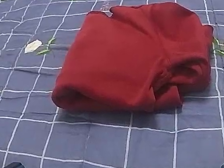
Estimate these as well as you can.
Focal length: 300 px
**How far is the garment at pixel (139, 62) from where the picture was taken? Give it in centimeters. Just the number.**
49.0

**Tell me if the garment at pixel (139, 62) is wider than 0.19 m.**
yes

